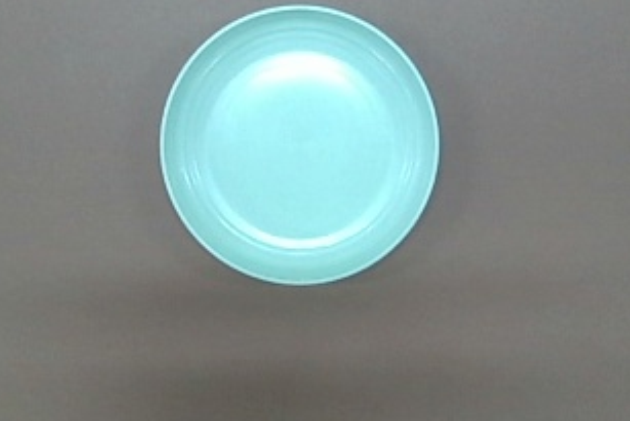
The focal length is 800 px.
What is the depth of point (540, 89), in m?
0.581
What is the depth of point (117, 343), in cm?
60.5
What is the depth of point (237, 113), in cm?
57.6
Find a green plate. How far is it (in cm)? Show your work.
Position in the image: (298, 142)
Endpoints: (161, 145), (438, 145)
Size in the image = 438 - 161 = 277 px
Real size ~ 19.6 cm
Depth = focal length * real size / size in the image = 800 * 19.6 / 277 = 56.6 cm
